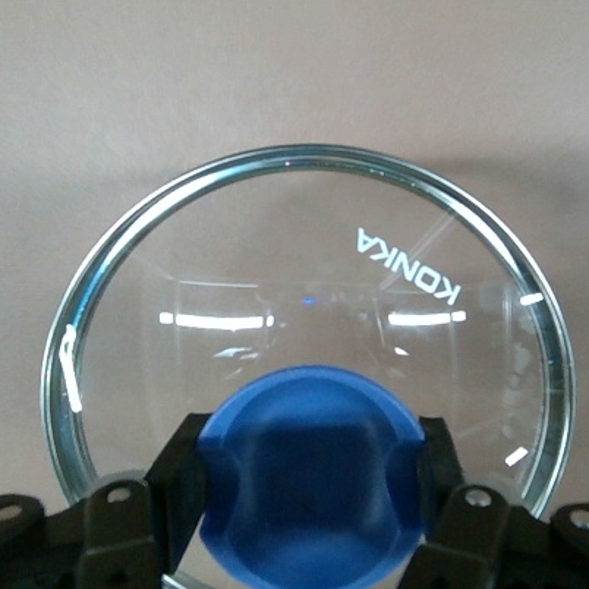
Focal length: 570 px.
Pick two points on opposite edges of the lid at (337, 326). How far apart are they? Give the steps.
Physical size ~ 16.2 cm
Edge pixels: (55, 318), (566, 334)
Size in the image = sqrt((566 - 55)**2 + (334 - 318)**2) = 511 px
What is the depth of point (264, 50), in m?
0.284
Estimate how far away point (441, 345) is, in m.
0.280
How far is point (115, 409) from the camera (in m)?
0.289
